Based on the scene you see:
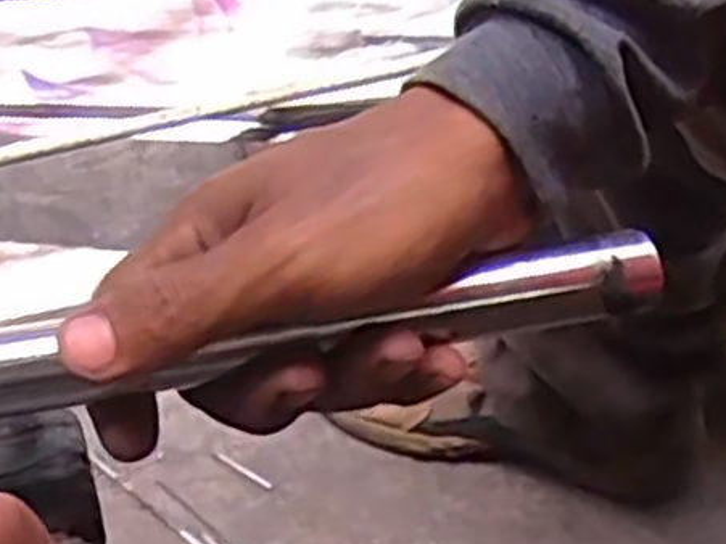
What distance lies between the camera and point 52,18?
716mm

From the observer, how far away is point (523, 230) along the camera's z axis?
0.313 meters

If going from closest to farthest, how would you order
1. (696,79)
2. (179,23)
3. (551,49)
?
(551,49), (696,79), (179,23)

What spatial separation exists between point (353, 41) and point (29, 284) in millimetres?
335

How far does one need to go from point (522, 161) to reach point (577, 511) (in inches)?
20.42

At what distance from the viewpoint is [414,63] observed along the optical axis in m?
0.752

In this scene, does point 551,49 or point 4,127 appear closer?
point 551,49

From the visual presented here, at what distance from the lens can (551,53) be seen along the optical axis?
287 millimetres

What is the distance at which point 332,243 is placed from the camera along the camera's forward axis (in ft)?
0.869

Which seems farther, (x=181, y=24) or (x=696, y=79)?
(x=181, y=24)

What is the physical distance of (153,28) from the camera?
2.372 ft

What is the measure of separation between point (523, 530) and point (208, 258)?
1.750 feet

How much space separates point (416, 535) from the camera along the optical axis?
740 millimetres

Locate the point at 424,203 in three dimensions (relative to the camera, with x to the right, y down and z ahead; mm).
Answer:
(15, -17, 269)

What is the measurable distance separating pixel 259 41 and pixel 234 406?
0.473 metres

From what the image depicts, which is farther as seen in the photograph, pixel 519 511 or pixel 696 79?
pixel 519 511

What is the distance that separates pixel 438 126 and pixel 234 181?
0.056 m

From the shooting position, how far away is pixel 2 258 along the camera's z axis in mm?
862

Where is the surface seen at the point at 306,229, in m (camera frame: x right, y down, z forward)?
(-0.014, -0.011, 0.266)

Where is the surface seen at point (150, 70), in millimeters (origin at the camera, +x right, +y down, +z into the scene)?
(-150, -142, 739)

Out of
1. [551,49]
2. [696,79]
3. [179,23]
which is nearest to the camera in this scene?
[551,49]

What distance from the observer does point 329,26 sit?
2.390ft
